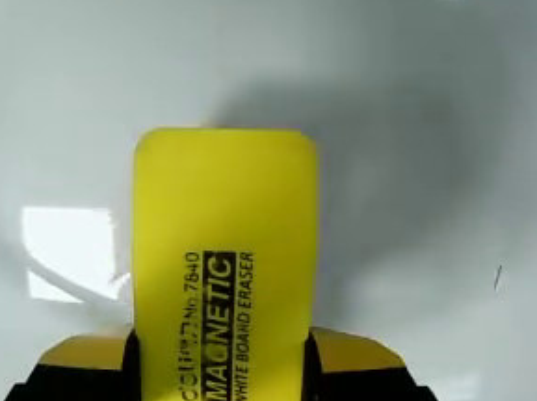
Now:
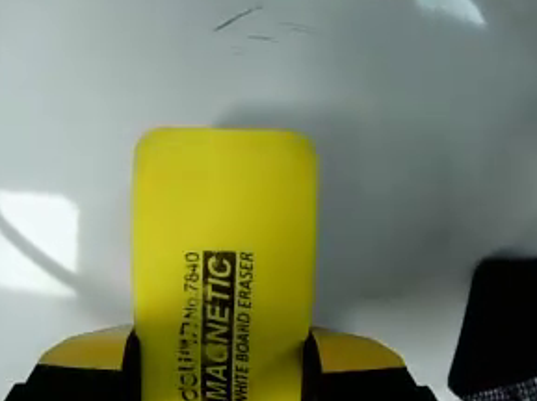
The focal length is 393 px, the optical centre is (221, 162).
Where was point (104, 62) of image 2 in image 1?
out of view
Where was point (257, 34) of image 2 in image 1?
out of view
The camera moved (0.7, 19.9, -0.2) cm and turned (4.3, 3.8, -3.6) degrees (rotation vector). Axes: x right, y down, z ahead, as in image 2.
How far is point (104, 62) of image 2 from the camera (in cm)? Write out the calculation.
Match in image 1: out of view, so can't triangulate
Depth: about 15.2 cm
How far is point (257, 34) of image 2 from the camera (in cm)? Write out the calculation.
Match in image 1: out of view, so can't triangulate
Depth: about 15.3 cm
